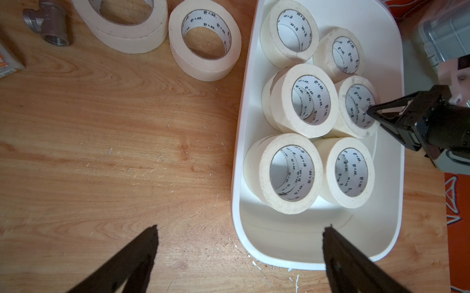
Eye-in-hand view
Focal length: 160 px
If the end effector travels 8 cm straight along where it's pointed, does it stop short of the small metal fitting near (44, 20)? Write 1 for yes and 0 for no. 1
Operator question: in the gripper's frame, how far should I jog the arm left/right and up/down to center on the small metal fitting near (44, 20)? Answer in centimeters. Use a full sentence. The in-plane displacement from the gripper axis to the small metal fitting near (44, 20) amounts to 24.6 cm to the left and 12.3 cm up.
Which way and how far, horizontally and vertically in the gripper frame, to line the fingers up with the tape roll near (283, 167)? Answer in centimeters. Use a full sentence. The sideways and vertical offset from the gripper's axis to the tape roll near (283, 167) is 9.1 cm to the right and 10.1 cm down.
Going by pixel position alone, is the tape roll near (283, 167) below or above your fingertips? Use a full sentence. The tape roll near (283, 167) appears above the fingertips in the image.
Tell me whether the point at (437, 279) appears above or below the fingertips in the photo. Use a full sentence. The point at (437, 279) appears below the fingertips in the photo.
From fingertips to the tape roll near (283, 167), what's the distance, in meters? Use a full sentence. The tape roll near (283, 167) sits 0.248 m from the gripper's fingertips.
